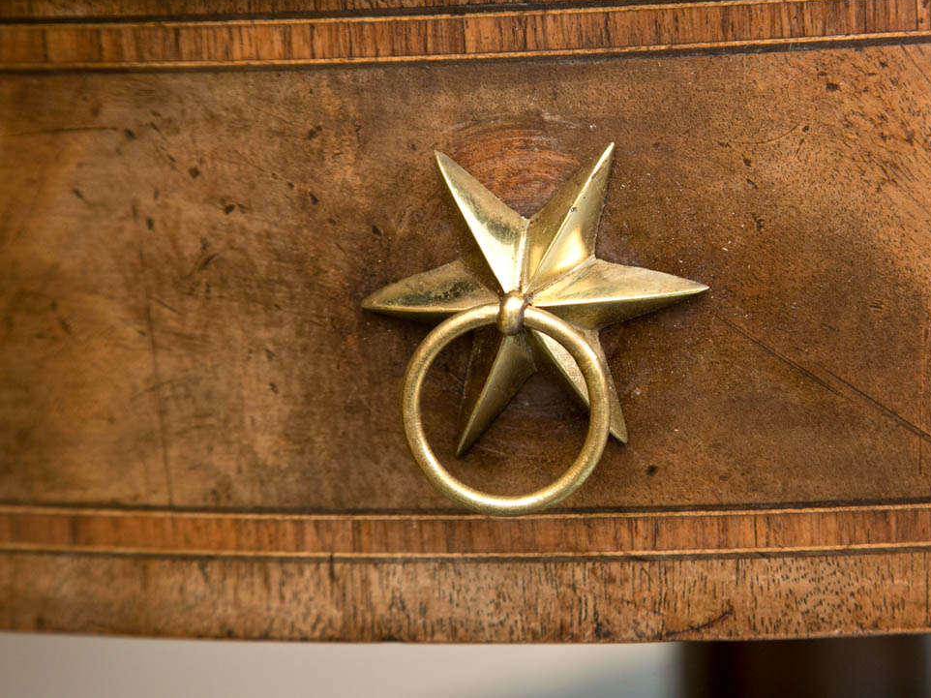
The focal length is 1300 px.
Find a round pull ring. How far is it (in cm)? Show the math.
Pixel: (589, 438)
Endpoints: (406, 371), (600, 450)
Apparent size = sqrt((600 - 406)^2 + (450 - 371)^2) = 209 px
Actual size ≈ 3.8 cm
Distance from the camera = focal length * actual size / apparent size = 1300 * 3.8 / 209 = 23.6 cm
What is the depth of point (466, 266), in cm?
25.8
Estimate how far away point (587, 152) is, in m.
0.256
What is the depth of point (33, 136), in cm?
26.7
